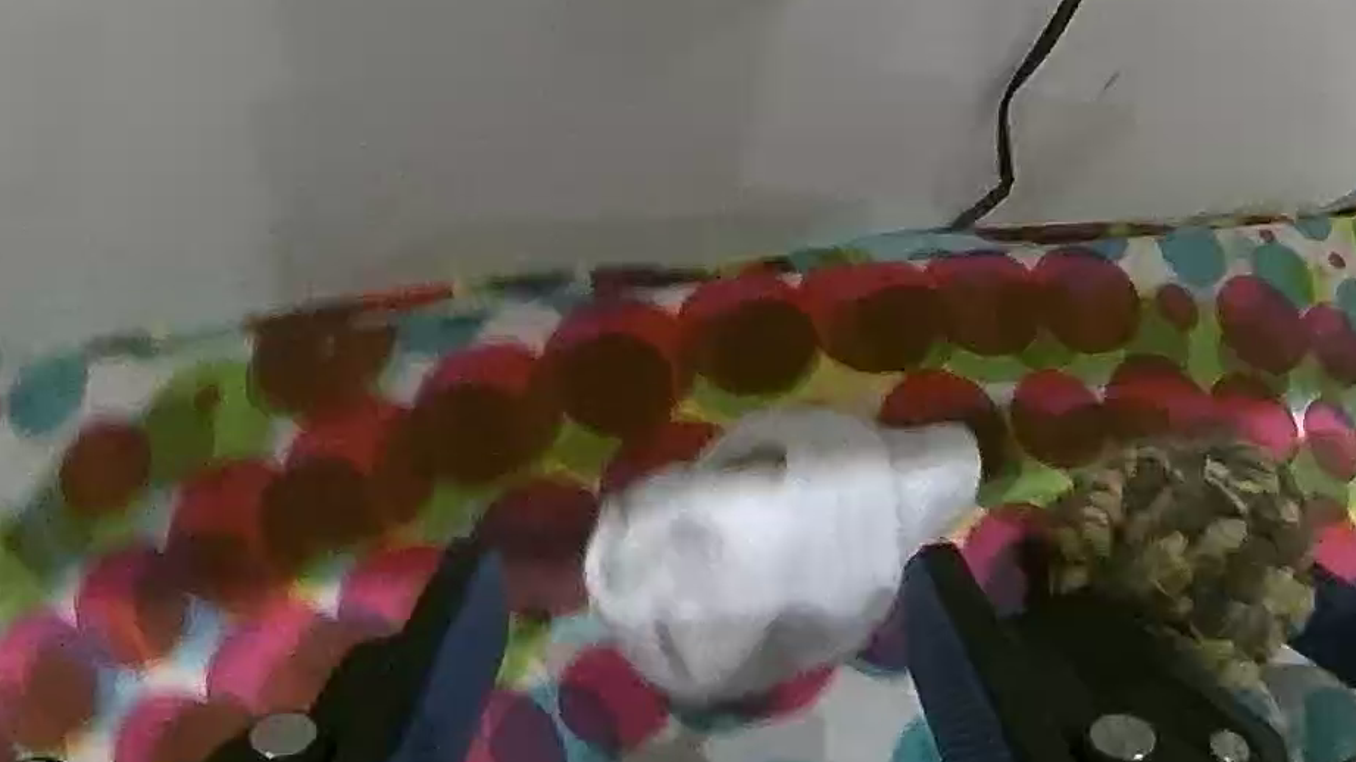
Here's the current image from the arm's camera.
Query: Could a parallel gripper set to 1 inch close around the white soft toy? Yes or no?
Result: no
